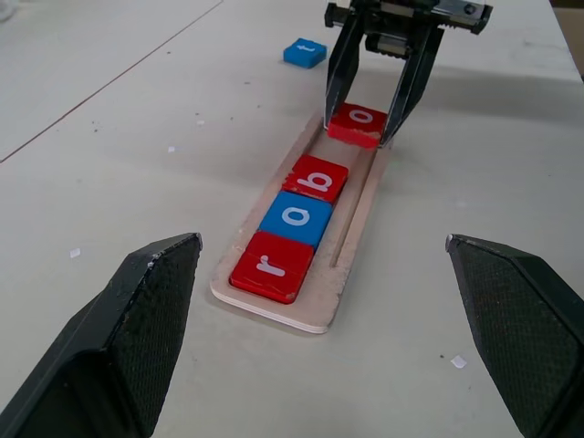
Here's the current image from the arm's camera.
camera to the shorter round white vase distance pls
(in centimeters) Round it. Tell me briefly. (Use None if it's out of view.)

None

